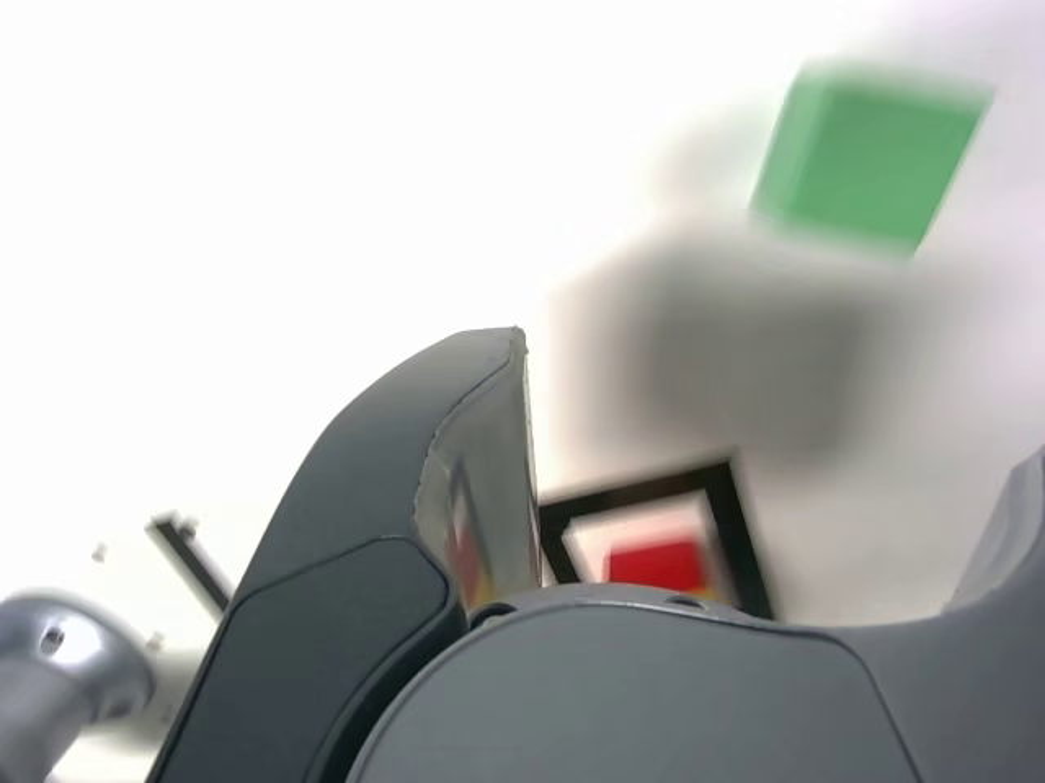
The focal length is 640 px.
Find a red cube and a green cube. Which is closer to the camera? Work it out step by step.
Red cube: pixel (663, 566), depth ≈ 28.9 cm
Green cube: pixel (867, 157), depth ≈ 16.6 cm
Depths: 16.6 < 28.9
Answer: green cube
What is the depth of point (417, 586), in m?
0.069
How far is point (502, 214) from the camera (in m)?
0.227
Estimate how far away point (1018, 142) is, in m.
0.194
